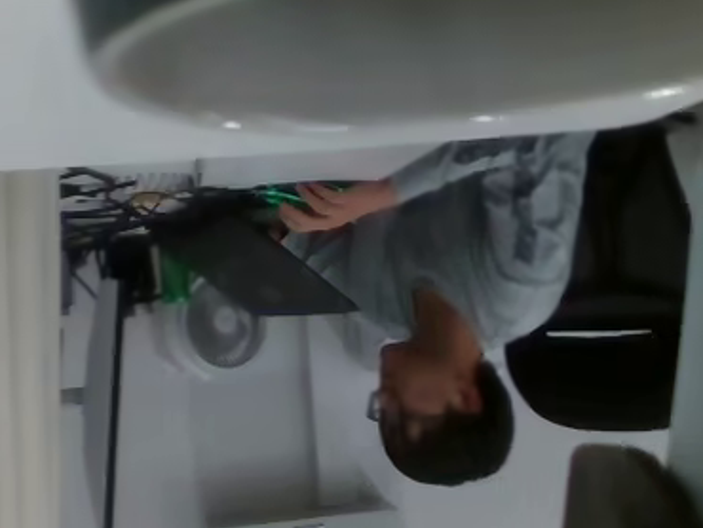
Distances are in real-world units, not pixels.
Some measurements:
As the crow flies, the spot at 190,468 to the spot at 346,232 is 121 centimeters.
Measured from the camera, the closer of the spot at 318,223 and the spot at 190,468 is the spot at 318,223.
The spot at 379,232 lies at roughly 195 centimeters from the camera.
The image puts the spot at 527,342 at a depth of 231 centimeters.
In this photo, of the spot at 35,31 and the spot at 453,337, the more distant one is the spot at 453,337.
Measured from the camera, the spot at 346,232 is 202 centimeters away.
